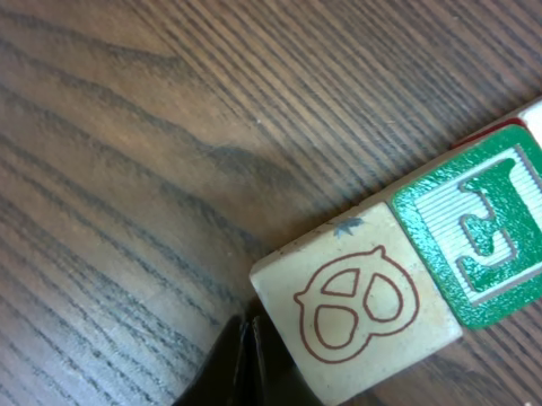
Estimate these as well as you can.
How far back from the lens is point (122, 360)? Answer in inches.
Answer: Close to 3.9 in.
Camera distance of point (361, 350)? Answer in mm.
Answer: It's 71 mm away.
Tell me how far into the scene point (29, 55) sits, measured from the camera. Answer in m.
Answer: I'd estimate 0.107 m.
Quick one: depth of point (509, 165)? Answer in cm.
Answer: Estimated at 7.2 cm.
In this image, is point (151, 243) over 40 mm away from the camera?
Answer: Yes
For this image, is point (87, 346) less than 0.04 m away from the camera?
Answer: No
